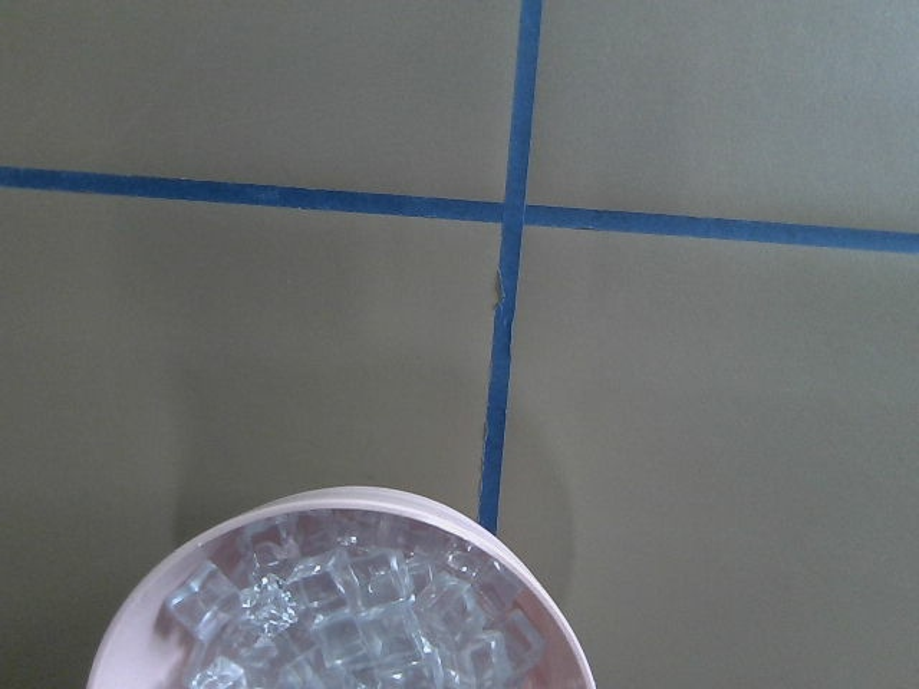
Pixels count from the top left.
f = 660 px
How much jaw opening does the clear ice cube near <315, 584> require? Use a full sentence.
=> From the image, the width of the clear ice cube near <315, 584> is estimated at 0.022 m.
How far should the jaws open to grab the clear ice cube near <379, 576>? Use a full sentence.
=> The physical width of the clear ice cube near <379, 576> comes out to 0.023 m.
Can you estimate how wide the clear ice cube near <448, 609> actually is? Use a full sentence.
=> In reality, the clear ice cube near <448, 609> is 0.027 m wide.
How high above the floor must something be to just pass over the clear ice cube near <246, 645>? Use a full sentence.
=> The top of the clear ice cube near <246, 645> is 0.059 m above the floor.
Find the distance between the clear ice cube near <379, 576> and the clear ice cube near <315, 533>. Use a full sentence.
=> Going straight from the clear ice cube near <379, 576> to the clear ice cube near <315, 533> covers 0.035 m.
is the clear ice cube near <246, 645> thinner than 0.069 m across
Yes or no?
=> yes
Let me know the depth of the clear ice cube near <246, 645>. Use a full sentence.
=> Along the camera's viewing axis, the clear ice cube near <246, 645> is 0.295 m out.
